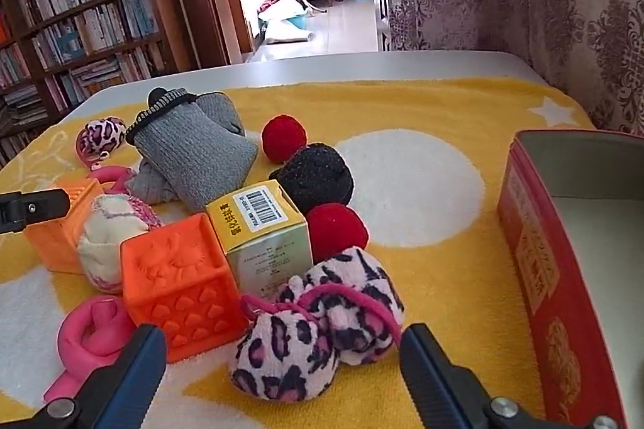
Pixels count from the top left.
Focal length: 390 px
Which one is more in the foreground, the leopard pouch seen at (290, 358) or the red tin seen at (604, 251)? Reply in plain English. Going with the leopard pouch.
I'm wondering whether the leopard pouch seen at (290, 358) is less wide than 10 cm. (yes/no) yes
